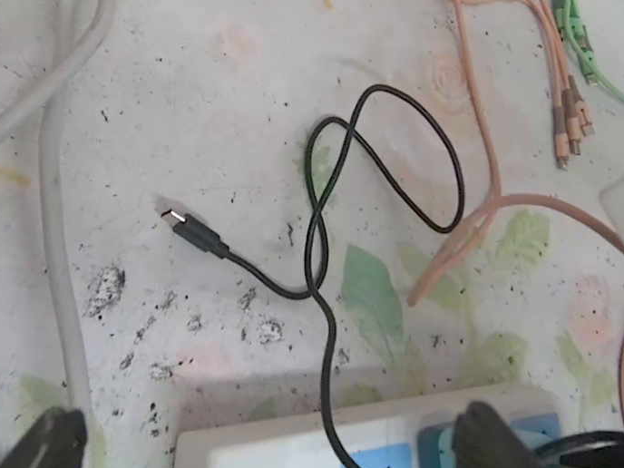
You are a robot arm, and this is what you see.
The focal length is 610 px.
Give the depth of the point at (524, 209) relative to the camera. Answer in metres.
0.363 m
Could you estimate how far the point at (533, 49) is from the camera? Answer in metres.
0.392 m
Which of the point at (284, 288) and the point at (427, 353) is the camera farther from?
the point at (427, 353)
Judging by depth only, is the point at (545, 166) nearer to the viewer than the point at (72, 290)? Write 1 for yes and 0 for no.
0
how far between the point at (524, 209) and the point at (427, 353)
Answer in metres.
0.108 m
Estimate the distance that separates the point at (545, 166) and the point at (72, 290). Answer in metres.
0.284 m
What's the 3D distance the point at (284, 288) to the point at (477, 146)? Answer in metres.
0.150 m
